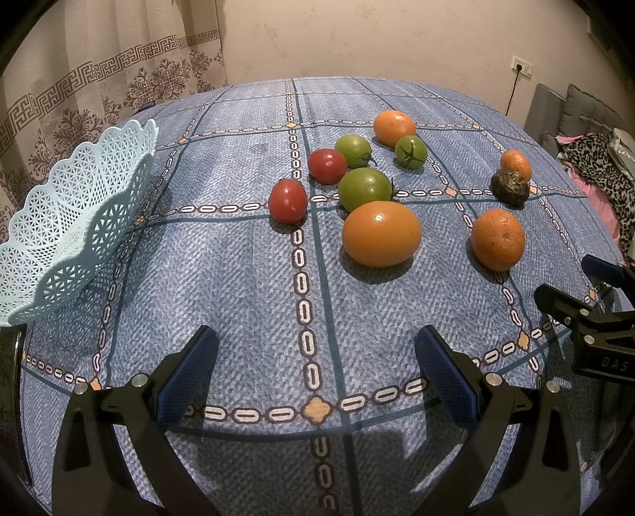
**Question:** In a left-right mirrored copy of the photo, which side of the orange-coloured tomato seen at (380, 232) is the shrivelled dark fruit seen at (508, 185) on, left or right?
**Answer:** left

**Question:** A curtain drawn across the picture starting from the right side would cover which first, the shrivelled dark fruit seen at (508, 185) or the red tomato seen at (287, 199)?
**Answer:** the shrivelled dark fruit

